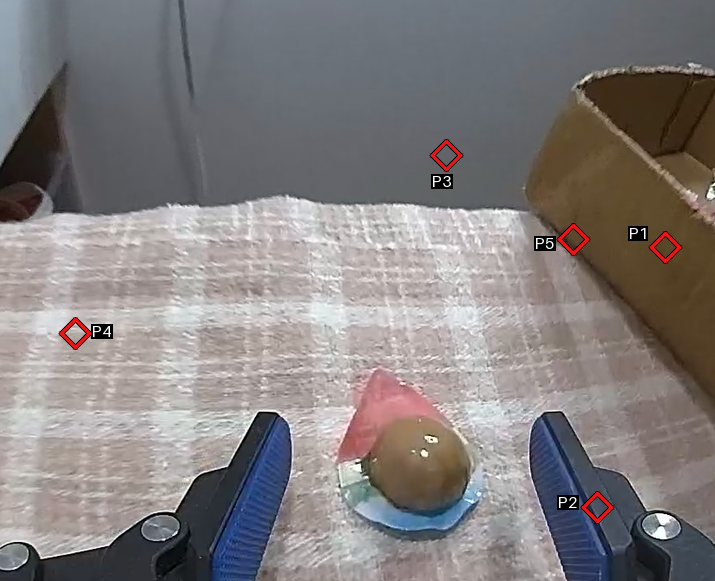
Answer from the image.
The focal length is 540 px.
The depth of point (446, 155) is 671 mm.
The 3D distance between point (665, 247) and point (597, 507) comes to 123 mm.
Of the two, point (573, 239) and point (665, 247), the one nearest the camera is point (665, 247).
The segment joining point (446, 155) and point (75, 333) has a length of 584 mm.
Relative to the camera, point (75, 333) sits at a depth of 157 mm.
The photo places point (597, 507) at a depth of 80 mm.
